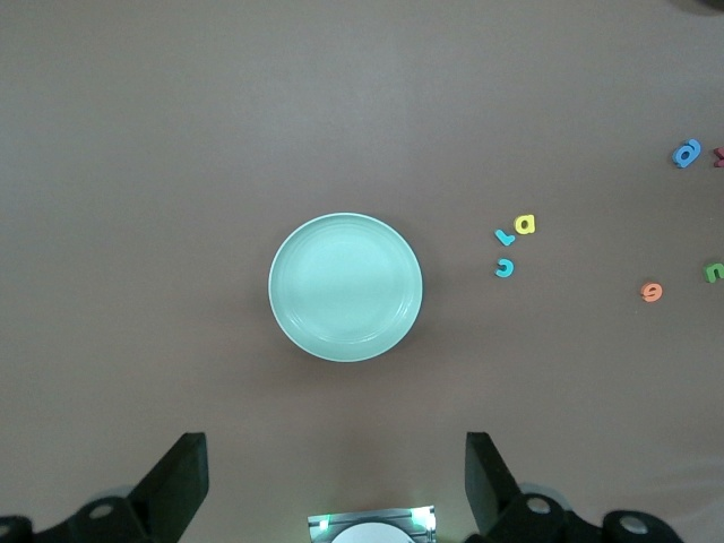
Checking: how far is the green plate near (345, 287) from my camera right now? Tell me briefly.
Looks like 58.7 centimetres.

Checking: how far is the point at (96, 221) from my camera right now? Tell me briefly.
Looks like 56.4 centimetres.

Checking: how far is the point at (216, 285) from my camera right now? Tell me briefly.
Looks like 58.7 centimetres.

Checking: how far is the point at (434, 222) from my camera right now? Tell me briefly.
Looks like 57.3 centimetres.

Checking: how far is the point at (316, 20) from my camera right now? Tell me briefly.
Looks like 51.7 centimetres.

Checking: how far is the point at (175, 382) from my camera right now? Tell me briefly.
Looks like 61.8 centimetres.

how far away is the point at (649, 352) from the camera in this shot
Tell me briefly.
About 62.1 centimetres from the camera.

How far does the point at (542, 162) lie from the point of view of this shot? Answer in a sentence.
I'd say 55.8 centimetres.

